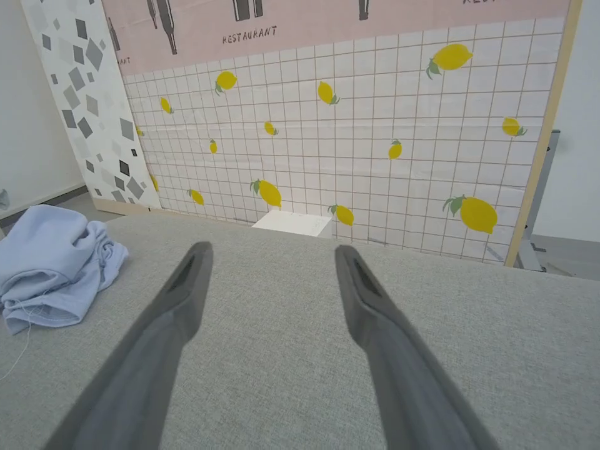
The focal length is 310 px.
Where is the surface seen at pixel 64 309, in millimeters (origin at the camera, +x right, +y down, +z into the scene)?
(-241, 87, 284)

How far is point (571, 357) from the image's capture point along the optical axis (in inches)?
9.41

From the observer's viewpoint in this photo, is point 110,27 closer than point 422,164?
No

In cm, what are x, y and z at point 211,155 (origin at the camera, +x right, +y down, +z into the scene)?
(-31.4, -24.8, 106.2)

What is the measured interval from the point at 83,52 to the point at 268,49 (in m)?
0.825

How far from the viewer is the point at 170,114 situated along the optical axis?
1.050m

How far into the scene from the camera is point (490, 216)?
78.5 centimetres

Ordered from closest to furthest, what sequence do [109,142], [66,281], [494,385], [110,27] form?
[494,385] < [66,281] < [110,27] < [109,142]

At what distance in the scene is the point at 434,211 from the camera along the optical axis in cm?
83.8

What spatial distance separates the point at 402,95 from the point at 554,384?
66.7 centimetres

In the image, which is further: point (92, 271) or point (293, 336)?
point (92, 271)

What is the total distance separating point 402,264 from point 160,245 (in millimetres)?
323

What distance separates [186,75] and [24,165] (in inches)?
53.33

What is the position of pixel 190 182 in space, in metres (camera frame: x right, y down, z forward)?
(-0.432, -0.166, 1.170)

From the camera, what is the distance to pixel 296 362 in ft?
0.774

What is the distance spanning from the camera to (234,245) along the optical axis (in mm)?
416

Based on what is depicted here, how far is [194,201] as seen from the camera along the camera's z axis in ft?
3.968

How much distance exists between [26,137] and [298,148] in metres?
1.678

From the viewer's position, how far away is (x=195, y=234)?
0.454 m

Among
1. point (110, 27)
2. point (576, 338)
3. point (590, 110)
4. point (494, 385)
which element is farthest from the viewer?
point (110, 27)

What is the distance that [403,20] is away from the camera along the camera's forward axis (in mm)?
677

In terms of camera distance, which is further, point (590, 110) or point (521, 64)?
point (590, 110)

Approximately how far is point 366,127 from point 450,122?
18.7 cm
